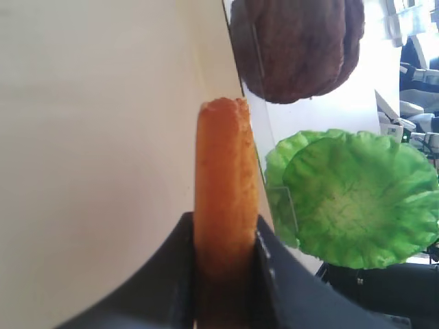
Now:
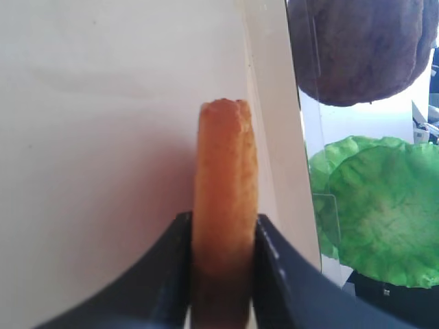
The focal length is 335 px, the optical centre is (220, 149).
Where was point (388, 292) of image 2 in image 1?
[361, 280]
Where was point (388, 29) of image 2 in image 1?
[316, 30]
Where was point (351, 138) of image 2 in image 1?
[300, 132]
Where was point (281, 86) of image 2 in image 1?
[227, 87]
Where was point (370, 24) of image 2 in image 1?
[300, 26]
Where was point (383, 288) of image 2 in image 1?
[357, 278]
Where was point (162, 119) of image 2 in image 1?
[107, 122]
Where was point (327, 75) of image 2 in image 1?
[270, 75]
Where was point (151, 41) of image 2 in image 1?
[91, 51]
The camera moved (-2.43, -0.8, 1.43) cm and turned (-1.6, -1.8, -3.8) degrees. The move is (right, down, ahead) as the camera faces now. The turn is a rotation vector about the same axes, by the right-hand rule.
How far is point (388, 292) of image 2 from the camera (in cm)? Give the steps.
In image 1: (361, 280)
Lens distortion: small
Corrected for the turn = (361, 280) rotated by (1.6, 1.8, 3.8) degrees = (363, 280)
Shift in x = 363 − 388 = -25 px
Pixels from centre = 363 − 220 = 143 px
Depth = (focal length × move right − pixels from centre × move ahead) ÷ shift = (335 × (-2.43) − 143 × 1.43) ÷ (-25) = (-814.05 − 204.49) ÷ (-25) = -1018.54 ÷ (-25) = 40.7 cm
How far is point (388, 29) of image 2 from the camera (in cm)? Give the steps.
In image 1: (316, 30)
Lens distortion: small
Corrected for the turn = (316, 30) rotated by (1.6, 1.8, 3.8) degrees = (337, 25)
Shift in x = 337 − 388 = -51 px
Pixels from centre = 337 − 220 = 117 px
Depth = (focal length × move right − pixels from centre × move ahead) ÷ shift = (335 × (-2.43) − 117 × 1.43) ÷ (-51) = (-814.05 − 167.31) ÷ (-51) = -981.36 ÷ (-51) = 19.2 cm
